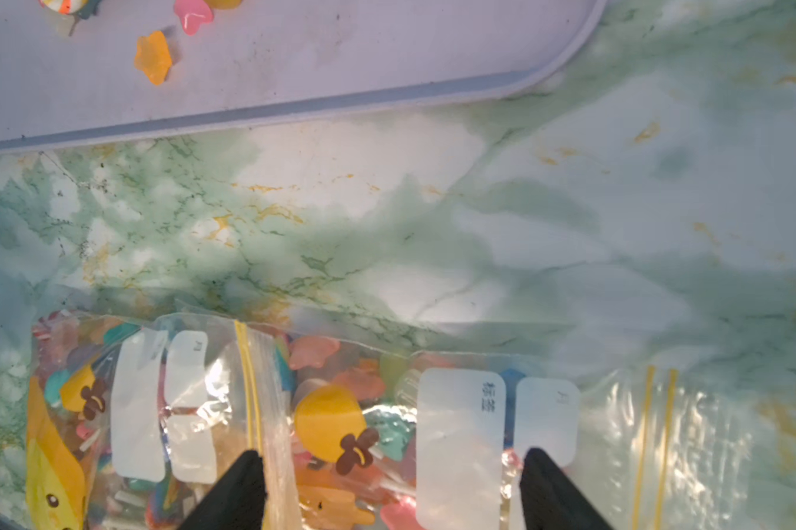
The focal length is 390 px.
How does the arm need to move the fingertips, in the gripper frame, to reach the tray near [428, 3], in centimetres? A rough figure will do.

Right 2 cm; up 10 cm; forward 10 cm.

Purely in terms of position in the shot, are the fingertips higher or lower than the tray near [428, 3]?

Lower.

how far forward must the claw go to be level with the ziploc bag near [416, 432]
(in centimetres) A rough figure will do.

3 cm.

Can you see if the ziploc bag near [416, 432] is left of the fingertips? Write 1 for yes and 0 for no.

0

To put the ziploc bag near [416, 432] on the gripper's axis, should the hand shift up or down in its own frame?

Down.

